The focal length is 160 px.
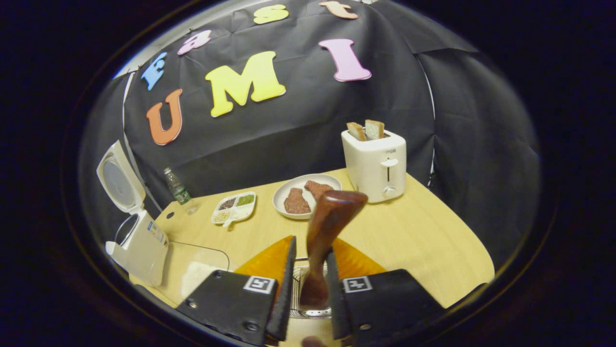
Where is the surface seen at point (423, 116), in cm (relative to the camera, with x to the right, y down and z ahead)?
(60.1, -35.7, 58.8)

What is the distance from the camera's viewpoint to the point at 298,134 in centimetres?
61.1

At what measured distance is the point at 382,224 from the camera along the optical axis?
0.942 feet

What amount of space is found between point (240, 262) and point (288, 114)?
1.947ft

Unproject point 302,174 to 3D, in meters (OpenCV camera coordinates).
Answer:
(-0.032, -0.009, 0.681)

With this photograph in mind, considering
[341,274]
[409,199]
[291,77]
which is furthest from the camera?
[291,77]

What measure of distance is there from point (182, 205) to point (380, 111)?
0.956 m

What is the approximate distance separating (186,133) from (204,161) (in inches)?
7.88

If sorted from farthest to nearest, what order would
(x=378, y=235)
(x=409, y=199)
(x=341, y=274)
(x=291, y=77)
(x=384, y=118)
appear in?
(x=384, y=118) > (x=291, y=77) > (x=409, y=199) > (x=378, y=235) > (x=341, y=274)

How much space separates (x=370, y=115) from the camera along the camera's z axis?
0.595 meters

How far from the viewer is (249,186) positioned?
684 millimetres

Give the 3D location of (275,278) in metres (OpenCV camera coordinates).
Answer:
(-0.020, 0.070, 0.072)

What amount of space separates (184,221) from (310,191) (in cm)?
53.4

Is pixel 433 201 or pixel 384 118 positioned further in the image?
pixel 384 118

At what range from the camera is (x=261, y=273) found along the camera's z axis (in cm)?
7.5

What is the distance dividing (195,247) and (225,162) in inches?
17.62

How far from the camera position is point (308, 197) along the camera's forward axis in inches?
17.05

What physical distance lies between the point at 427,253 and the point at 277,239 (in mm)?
317

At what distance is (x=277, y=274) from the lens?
0.077m

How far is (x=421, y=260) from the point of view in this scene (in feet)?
0.581

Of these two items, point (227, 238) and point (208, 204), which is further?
point (208, 204)

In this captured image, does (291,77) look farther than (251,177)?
No

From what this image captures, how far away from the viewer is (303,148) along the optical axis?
0.636 meters
